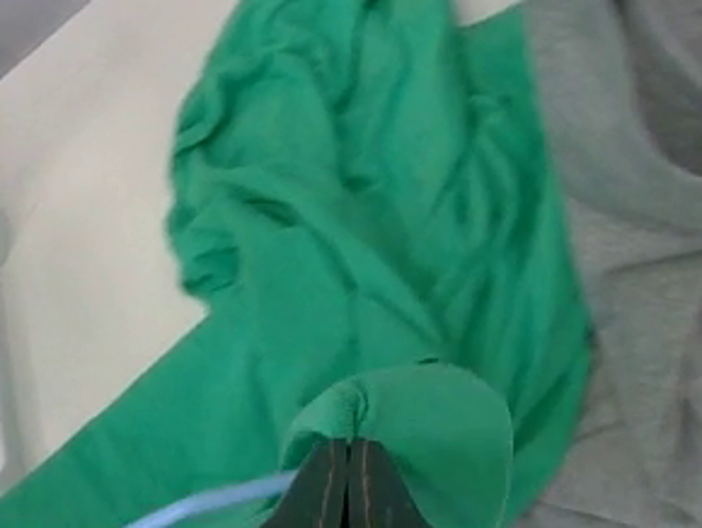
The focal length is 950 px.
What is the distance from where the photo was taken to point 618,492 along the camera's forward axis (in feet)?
1.26

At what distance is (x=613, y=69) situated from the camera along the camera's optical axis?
0.31 m

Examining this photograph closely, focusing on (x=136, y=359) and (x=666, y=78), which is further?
(x=136, y=359)

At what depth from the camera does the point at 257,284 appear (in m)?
0.45

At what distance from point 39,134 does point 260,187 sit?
0.22 meters

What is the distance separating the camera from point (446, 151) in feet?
1.56

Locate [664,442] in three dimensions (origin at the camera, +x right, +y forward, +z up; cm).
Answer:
(12.7, 37.6, -7.2)

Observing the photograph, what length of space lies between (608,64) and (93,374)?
1.088 ft

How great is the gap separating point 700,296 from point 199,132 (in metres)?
0.30

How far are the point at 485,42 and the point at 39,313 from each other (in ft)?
0.97

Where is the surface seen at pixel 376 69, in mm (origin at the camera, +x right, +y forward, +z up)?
(14, 536, 107)

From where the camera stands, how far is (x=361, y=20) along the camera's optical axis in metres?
0.56

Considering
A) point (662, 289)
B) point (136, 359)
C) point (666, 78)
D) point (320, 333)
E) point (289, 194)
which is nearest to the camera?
point (666, 78)

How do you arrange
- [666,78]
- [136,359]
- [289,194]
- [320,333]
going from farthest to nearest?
[136,359] → [289,194] → [320,333] → [666,78]

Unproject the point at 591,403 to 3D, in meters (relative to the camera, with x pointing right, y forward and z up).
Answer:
(0.101, 0.394, -0.059)

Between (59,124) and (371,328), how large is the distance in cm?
30.9

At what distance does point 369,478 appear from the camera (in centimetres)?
12.4

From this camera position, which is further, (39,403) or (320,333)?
(39,403)

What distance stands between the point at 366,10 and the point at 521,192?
0.559 ft

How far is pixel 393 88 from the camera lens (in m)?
0.52

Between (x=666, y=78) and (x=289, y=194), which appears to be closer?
(x=666, y=78)

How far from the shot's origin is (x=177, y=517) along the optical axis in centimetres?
42.5

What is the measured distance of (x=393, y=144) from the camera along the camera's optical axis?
1.629 feet
